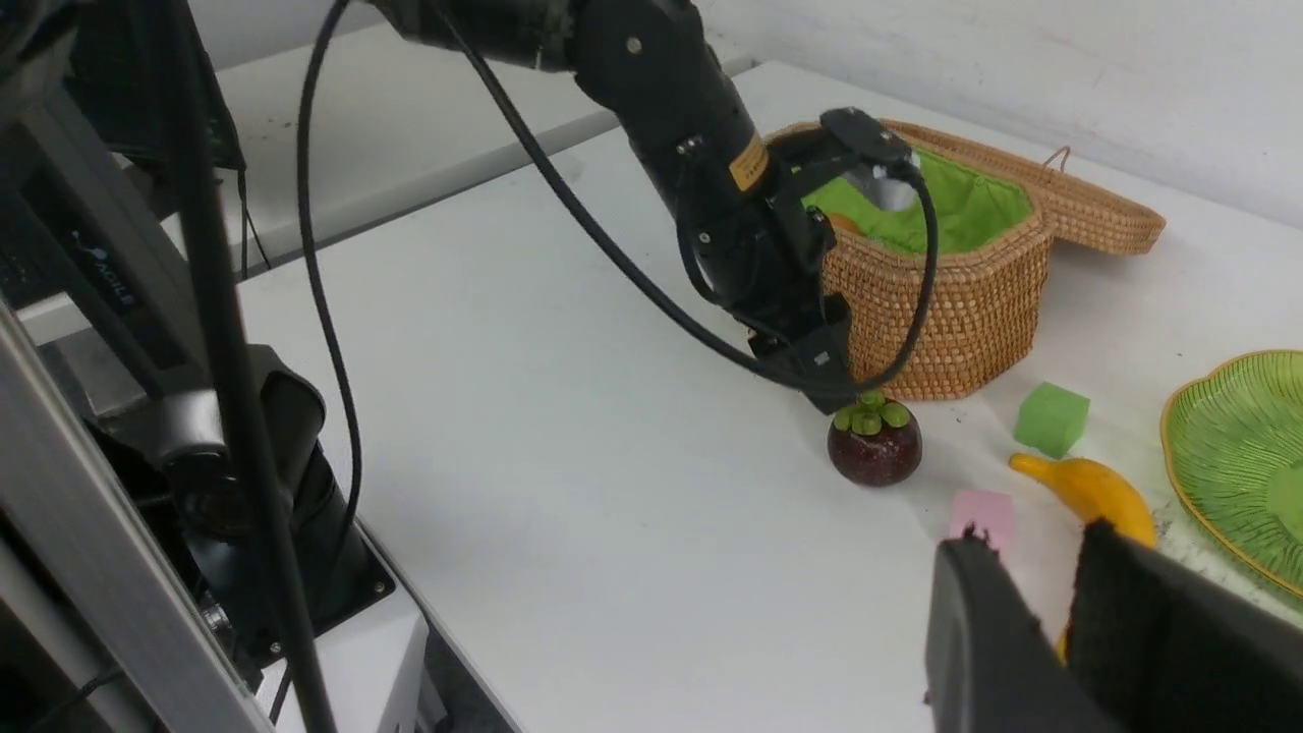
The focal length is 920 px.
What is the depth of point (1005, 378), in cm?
73.3
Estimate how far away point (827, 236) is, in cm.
50.5
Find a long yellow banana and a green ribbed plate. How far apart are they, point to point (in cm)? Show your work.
Long yellow banana: pixel (1083, 482), depth ≈ 60.2 cm
Green ribbed plate: pixel (1233, 415), depth ≈ 65.0 cm
Difference across the image ≈ 13.2 cm
Depth difference = 65.0 - 60.2 = 4.8 cm
Distance = √(difference across the image² + depth difference²) = √(13.2² + 4.8²) = 14.0 cm
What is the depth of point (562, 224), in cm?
100.7
